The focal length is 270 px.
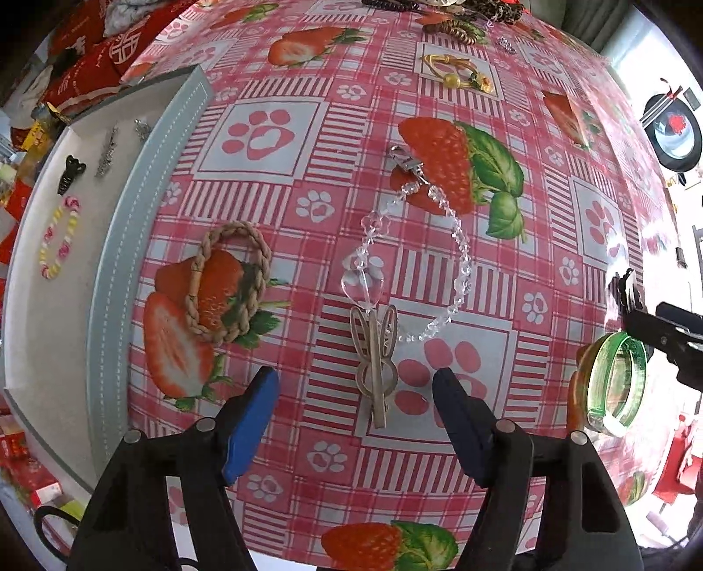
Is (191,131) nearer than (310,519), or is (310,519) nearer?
(310,519)

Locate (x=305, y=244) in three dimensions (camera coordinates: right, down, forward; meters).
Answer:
(-0.024, -0.027, 0.128)

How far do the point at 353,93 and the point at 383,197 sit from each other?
8.8 cm

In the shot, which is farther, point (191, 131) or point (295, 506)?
point (191, 131)

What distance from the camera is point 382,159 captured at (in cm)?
13.5

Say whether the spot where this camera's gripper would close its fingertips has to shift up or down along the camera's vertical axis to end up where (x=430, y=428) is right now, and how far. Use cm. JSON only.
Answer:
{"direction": "down", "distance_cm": 2.8}

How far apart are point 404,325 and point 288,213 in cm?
8.0

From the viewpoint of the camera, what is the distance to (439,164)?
0.136 metres

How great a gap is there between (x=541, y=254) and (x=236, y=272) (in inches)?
6.68

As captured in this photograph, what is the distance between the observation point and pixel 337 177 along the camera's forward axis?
0.437 ft

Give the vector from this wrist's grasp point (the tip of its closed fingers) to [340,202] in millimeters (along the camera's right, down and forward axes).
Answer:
(-7, -84, 1)

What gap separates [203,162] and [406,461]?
0.206 m

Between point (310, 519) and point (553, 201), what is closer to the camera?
point (310, 519)

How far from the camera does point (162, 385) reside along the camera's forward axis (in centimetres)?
11.8

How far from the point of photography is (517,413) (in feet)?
0.390

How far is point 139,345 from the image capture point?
0.119 m

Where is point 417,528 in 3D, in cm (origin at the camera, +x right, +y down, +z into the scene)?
(3.5, 12.8, 10.9)

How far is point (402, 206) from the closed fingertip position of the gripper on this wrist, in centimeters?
8.6

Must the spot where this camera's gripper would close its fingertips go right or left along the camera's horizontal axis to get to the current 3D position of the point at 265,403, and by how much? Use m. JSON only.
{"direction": "left", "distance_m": 0.034}

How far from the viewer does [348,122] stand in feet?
0.456

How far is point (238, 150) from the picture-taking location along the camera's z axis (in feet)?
0.444

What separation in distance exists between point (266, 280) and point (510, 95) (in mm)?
240

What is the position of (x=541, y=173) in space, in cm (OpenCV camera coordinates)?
(12.9, -8.7, 13.9)

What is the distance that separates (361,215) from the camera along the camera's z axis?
130 mm

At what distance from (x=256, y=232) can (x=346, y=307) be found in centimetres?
5.7
